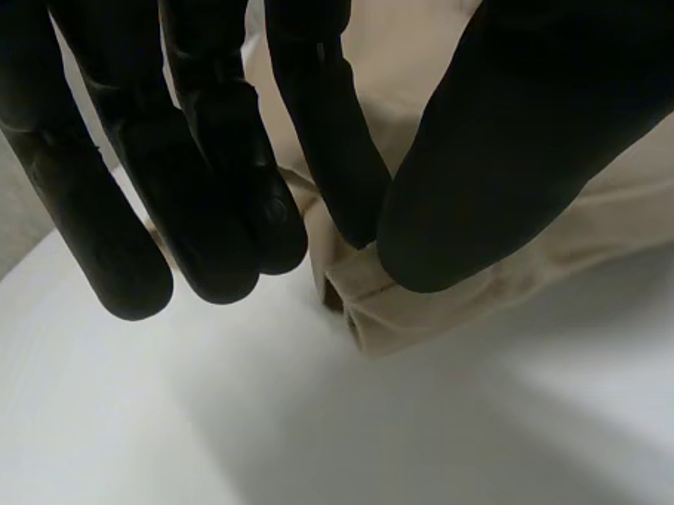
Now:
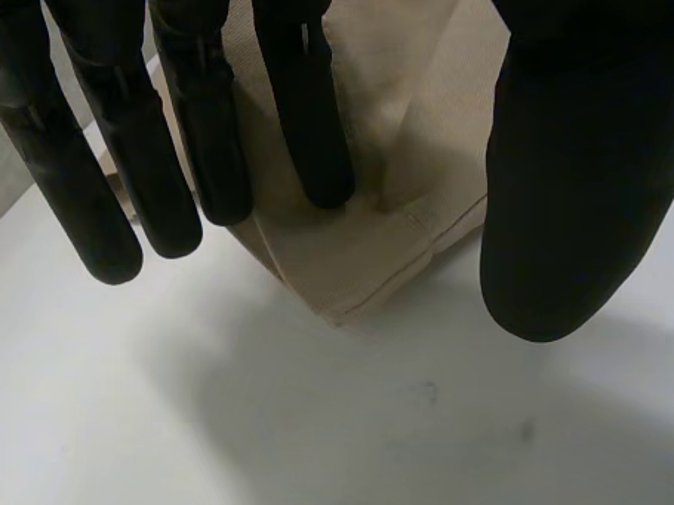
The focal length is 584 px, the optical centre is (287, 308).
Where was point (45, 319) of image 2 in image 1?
[114, 340]
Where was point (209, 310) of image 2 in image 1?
[282, 370]
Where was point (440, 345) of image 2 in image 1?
[516, 464]
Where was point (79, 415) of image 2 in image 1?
[149, 453]
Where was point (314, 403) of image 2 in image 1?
[386, 497]
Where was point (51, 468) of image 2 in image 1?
[121, 503]
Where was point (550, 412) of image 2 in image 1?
out of view
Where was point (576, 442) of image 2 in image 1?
out of view
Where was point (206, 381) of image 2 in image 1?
[278, 447]
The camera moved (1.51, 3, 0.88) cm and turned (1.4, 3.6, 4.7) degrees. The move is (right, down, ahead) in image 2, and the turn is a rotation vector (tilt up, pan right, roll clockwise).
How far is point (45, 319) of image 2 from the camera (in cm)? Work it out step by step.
Match in image 1: (114, 340)
Lens distortion: small
Corrected for the turn = (114, 340) rotated by (-1.4, -3.6, -4.7) degrees = (77, 371)
Parallax in y = 371 - 319 = 52 px
Pixels from centre = 371 - 308 = 63 px
Depth = (focal length * move down - pixels from centre * move ahead) / parallax = (584 * 3 - 63 * 0.88) / 52 = (1752 - 55.44) / 52 = 1696.56 / 52 = 32.6 cm
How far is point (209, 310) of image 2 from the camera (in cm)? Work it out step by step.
Match in image 1: (282, 370)
Lens distortion: small
Corrected for the turn = (282, 370) rotated by (-1.4, -3.6, -4.7) degrees = (251, 386)
Parallax in y = 386 - 310 = 76 px
Pixels from centre = 386 - 308 = 78 px
Depth = (focal length * move down - pixels from centre * move ahead) / parallax = (584 * 3 - 78 * 0.88) / 76 = (1752 - 68.64) / 76 = 1683.36 / 76 = 22.1 cm
